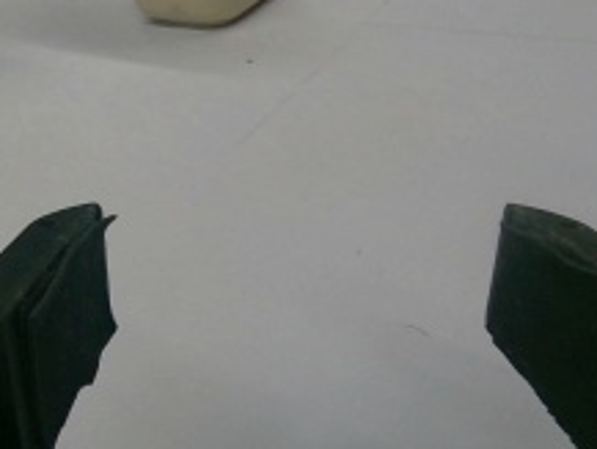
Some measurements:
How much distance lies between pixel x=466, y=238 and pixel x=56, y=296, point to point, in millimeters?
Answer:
151
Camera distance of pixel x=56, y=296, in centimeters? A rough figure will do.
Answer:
8
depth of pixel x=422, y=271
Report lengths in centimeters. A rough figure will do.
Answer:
19
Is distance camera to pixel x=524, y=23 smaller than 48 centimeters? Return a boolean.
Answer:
True
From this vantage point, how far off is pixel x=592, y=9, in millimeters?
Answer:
323
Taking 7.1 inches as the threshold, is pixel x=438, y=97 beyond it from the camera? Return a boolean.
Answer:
True
